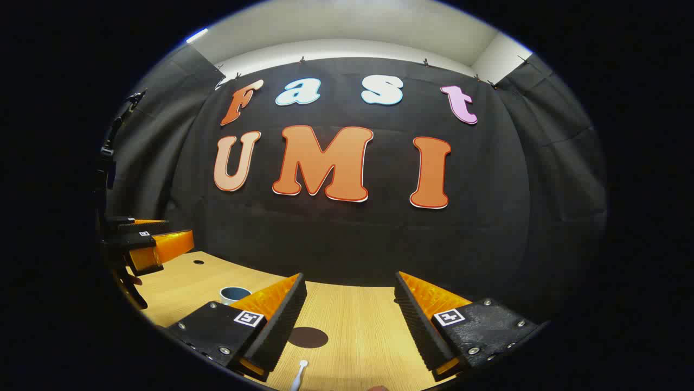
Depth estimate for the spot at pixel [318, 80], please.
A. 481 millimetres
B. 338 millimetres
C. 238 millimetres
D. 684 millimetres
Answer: D
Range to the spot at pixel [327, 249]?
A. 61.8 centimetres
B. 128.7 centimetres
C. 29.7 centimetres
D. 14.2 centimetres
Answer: A
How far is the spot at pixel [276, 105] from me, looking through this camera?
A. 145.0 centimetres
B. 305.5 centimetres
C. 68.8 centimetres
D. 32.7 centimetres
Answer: C
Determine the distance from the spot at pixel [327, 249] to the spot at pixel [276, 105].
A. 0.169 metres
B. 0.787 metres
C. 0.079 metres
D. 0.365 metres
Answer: B
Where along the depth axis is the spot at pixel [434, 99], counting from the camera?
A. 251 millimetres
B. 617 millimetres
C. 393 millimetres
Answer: B
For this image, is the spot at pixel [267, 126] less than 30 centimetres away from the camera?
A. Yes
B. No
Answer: B
